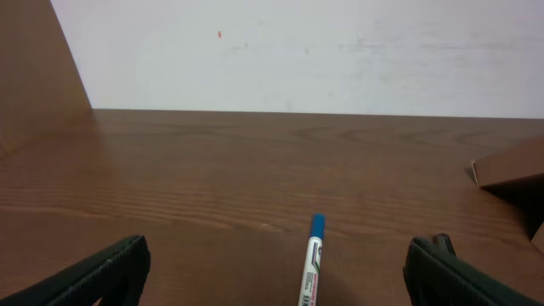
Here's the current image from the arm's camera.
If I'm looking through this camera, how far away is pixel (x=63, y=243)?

32.5 centimeters.

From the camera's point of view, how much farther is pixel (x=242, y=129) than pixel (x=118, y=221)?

22.4 centimeters.

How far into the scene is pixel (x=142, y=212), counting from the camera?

36.8 centimeters.

